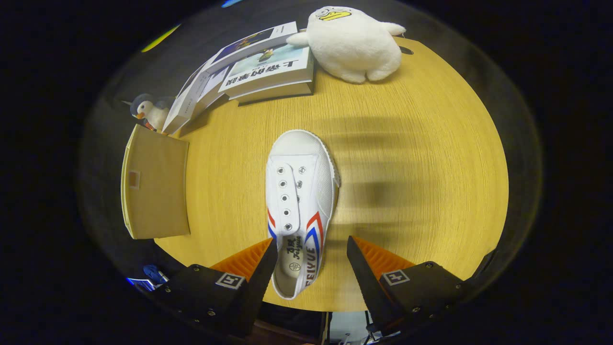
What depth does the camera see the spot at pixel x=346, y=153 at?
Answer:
about 21.7 centimeters
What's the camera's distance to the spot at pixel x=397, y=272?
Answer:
about 6.9 centimeters
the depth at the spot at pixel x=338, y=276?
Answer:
about 19.5 centimeters
